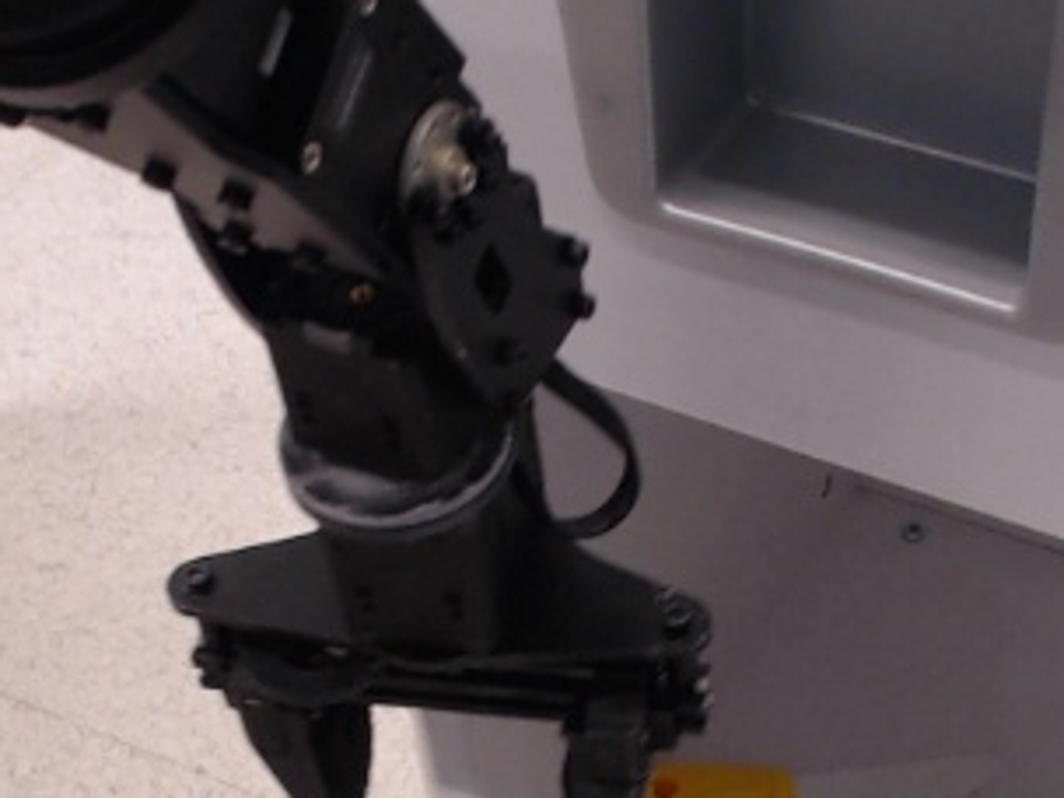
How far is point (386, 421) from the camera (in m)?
0.338
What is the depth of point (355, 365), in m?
0.330
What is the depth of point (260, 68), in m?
0.259
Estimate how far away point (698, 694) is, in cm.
40.3
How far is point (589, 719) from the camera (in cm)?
39.6
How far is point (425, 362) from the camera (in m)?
0.328
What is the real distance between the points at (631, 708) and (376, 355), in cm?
9.7
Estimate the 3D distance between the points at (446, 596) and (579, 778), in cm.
5.3
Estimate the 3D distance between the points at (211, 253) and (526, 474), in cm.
8.8
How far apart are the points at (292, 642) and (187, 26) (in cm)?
19.9
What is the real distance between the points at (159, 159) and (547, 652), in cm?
14.1
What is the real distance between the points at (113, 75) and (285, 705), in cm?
19.4
